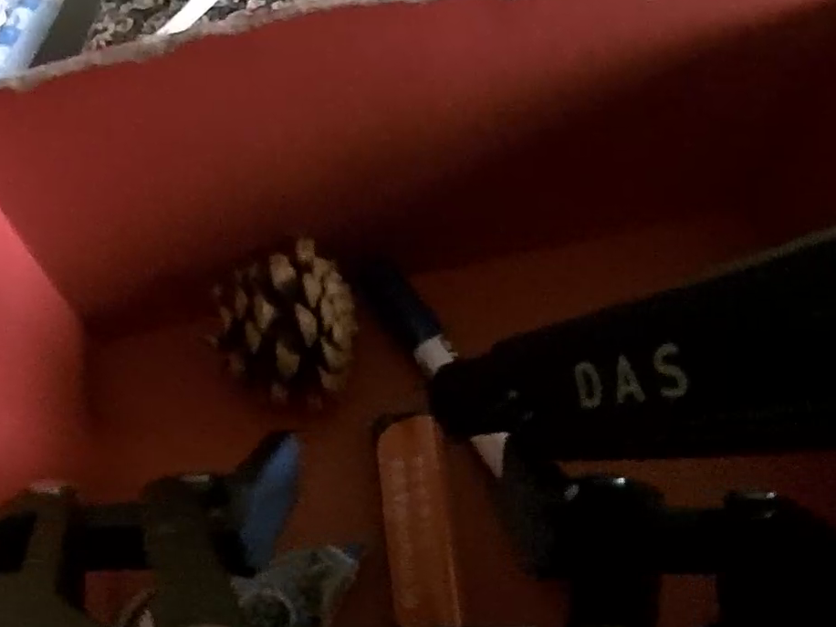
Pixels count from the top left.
### Let's figure out how wide the pine cone at [286, 323] is. [cm]
4.3 cm

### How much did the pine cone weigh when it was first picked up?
Can't tell from the photo

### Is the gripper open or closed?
The gripper is open, with a wide gap between its jaws.

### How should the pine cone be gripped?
Gently, so its scales don't snap

